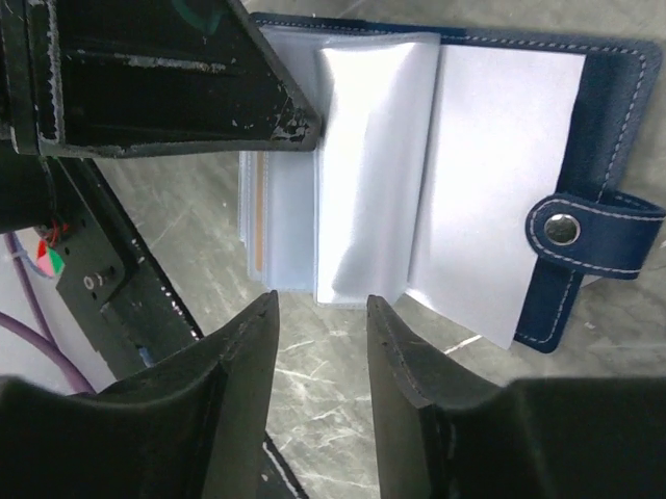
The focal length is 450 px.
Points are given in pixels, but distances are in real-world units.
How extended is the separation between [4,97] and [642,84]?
16.6 cm

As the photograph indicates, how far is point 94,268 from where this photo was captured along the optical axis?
32.6cm

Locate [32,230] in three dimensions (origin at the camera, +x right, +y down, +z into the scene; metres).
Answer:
(-0.251, -0.016, 0.378)

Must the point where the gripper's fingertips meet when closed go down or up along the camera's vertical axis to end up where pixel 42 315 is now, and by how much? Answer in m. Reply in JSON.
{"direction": "down", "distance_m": 0.042}

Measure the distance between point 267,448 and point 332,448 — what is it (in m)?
0.054

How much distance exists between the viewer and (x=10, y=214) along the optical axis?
29.8cm

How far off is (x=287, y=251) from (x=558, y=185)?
0.098m

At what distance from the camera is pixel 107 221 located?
309 mm

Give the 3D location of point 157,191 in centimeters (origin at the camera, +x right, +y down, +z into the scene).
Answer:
(-10.8, -3.6, 27.9)

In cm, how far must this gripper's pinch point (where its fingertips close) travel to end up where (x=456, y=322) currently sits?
5.8

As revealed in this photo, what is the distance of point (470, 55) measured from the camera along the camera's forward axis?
144 mm

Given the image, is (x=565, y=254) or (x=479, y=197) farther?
(x=479, y=197)

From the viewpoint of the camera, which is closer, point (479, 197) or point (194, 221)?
point (479, 197)

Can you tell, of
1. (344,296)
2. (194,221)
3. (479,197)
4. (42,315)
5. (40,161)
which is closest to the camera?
(479,197)

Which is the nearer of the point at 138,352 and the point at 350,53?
the point at 350,53

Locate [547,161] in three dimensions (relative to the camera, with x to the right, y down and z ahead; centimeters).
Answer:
(6.5, -2.6, 13.4)

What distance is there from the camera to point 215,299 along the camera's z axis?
277 mm

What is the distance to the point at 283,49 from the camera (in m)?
0.168

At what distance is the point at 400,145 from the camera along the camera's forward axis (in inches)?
6.15

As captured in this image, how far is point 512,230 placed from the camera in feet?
0.485

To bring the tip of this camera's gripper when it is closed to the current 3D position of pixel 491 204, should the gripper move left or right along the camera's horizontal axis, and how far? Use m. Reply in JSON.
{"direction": "right", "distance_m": 0.057}

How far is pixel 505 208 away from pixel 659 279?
56 millimetres

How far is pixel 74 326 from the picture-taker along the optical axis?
1.270ft

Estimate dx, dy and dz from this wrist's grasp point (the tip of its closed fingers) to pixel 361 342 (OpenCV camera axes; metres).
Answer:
(0.018, 0.028, 0.074)

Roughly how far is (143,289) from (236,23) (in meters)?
0.235

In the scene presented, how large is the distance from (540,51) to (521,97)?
1.3 cm

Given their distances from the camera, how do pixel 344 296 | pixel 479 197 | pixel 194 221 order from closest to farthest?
1. pixel 479 197
2. pixel 344 296
3. pixel 194 221
